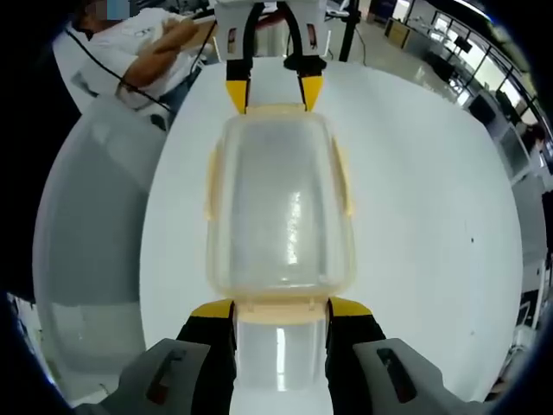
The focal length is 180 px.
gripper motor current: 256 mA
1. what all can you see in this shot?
there's a clear container, a white table, a grey bin, gripper fingers with yellow tips, a person in a white top, and some office space in the back.
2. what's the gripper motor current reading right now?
the gripper motor current is reading 256 mA.
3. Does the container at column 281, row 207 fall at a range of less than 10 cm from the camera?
no
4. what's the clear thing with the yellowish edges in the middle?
it's a see-through plastic container with yellowish clips on its sides.
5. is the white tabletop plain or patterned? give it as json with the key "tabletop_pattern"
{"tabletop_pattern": "plain"}
